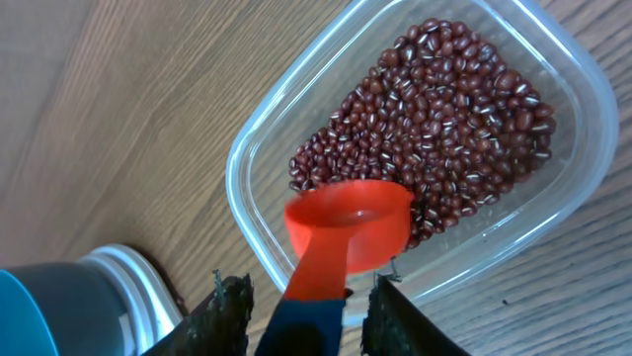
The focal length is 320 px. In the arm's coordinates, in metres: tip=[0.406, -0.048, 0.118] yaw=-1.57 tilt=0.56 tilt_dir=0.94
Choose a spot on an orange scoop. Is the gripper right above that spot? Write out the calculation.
Orange scoop: pixel (348, 218)
Going straight down, the gripper lands at: (402, 212)
Error right in the image ≈ -0.015 m
Error up in the image ≈ 0.008 m
Image right, in the arm's axes = (cos(yaw), sin(yaw)) = (cos(-1.57), sin(-1.57)) = (0.001, -1.000)
Image up, in the arm's axes = (-sin(yaw), cos(yaw)) = (1.000, 0.001)
Move = error right × image right + error up × image up = -0.015 × (0.001, -1.000) + 0.008 × (1.000, 0.001) = (0.008, 0.015) m
Goal = tip + move = (0.406, -0.048) + (0.008, 0.015) = (0.414, -0.033) m
Distance to move = √(0.008² + 0.015²) = 0.017 m
Lined up (within 0.02 m)? 0.017 < 0.02, so yes
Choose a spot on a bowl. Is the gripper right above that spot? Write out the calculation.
Bowl: pixel (538, 49)
Going straight down, the gripper lands at: (402, 212)
Error right in the image ≈ 0.059 m
Error up in the image ≈ 0.078 m
Image right, in the arm's axes = (cos(yaw), sin(yaw)) = (cos(-1.57), sin(-1.57)) = (0.001, -1.000)
Image up, in the arm's axes = (-sin(yaw), cos(yaw)) = (1.000, 0.001)
Move = error right × image right + error up × image up = 0.059 × (0.001, -1.000) + 0.078 × (1.000, 0.001) = (0.078, -0.059) m
Goal = tip + move = (0.406, -0.048) + (0.078, -0.059) = (0.484, -0.107) m
Distance to move = √(0.078² + (-0.059)²) = 0.098 m
Lined up (within 0.02 m)? 0.098 ≥ 0.02, so no
